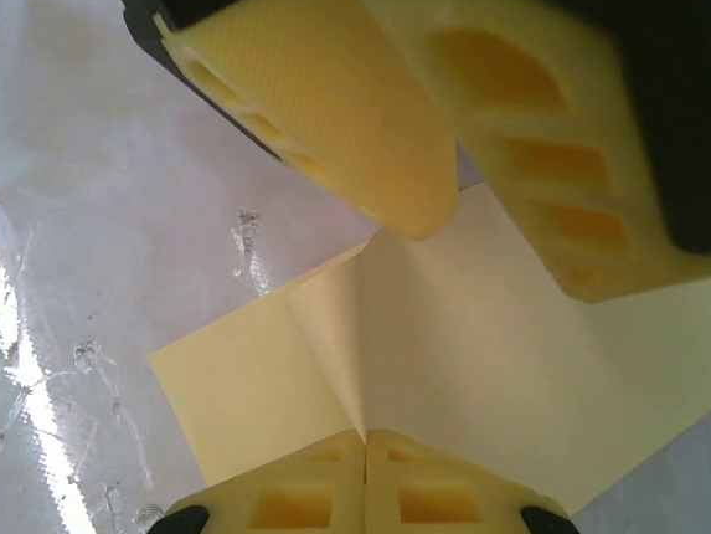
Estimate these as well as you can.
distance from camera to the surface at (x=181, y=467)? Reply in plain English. Along the camera's viewing axis, the surface at (x=181, y=467) is 127 mm out.
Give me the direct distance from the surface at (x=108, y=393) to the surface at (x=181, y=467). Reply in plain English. Straight-line distance, the surface at (x=108, y=393) to the surface at (x=181, y=467): 27 mm.
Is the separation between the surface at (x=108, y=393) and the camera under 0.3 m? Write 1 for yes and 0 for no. 1
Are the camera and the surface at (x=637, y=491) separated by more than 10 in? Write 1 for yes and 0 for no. 0
